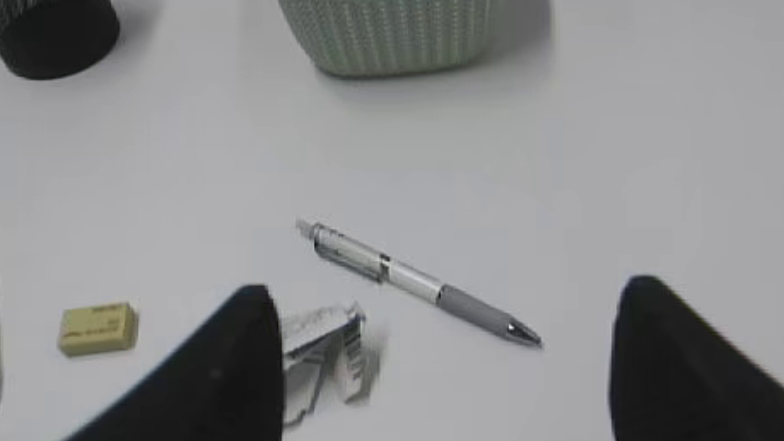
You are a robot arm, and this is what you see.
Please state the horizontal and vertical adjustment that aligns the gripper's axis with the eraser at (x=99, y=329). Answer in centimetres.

Left by 16.7 centimetres, down by 16.9 centimetres

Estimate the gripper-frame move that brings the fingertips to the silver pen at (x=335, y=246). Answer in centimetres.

Left by 5.5 centimetres, down by 14.6 centimetres, forward by 28.6 centimetres

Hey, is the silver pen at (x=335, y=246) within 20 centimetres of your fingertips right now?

No

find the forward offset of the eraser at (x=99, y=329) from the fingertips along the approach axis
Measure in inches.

9.8 inches

